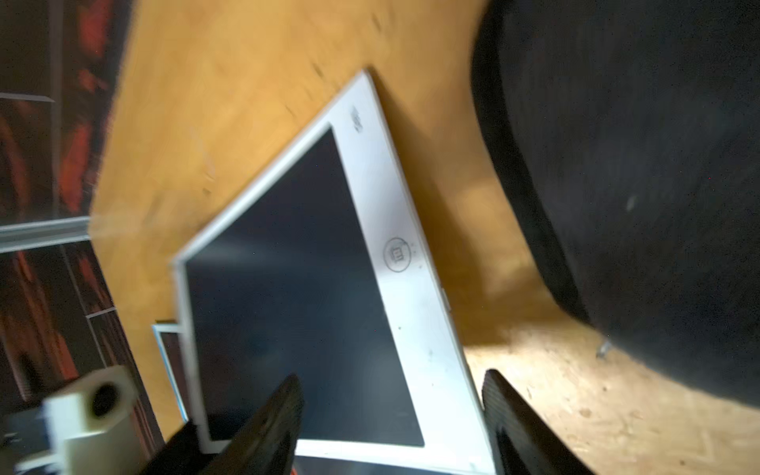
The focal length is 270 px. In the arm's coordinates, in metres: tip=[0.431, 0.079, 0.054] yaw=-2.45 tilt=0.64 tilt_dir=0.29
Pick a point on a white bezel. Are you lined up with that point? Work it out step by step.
White bezel: at (411, 308)
Where the gripper would land if lowered straight down: (413, 351)
Error right in the image ≈ -0.002 m
Error up in the image ≈ 0.018 m
Image right, in the arm's axes = (cos(yaw), sin(yaw)) = (cos(-2.45), sin(-2.45)) = (-0.770, -0.638)
Image up, in the arm's axes = (-sin(yaw), cos(yaw)) = (0.638, -0.770)
Move = error right × image right + error up × image up = -0.002 × (-0.770, -0.638) + 0.018 × (0.638, -0.770) = (0.013, -0.013) m
New position = tip + move = (0.431, 0.079) + (0.013, -0.013) = (0.444, 0.066) m
Length of the move = √(0.013² + (-0.013)²) = 0.018 m
Lined up (within 0.02 m)? 0.018 < 0.02, so yes
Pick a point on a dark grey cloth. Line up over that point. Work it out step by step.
Dark grey cloth: at (638, 184)
Where the gripper would land if lowered straight down: (413, 351)
Error right in the image ≈ 0.061 m
Error up in the image ≈ 0.068 m
Image right, in the arm's axes = (cos(yaw), sin(yaw)) = (cos(-2.45), sin(-2.45)) = (-0.770, -0.638)
Image up, in the arm's axes = (-sin(yaw), cos(yaw)) = (0.638, -0.770)
Move = error right × image right + error up × image up = 0.061 × (-0.770, -0.638) + 0.068 × (0.638, -0.770) = (-0.004, -0.091) m
New position = tip + move = (0.431, 0.079) + (-0.004, -0.091) = (0.427, -0.012) m
Length of the move = √((-0.004)² + (-0.091)²) = 0.091 m
Lined up to begin with (within 0.02 m)? 0.091 ≥ 0.02, so no
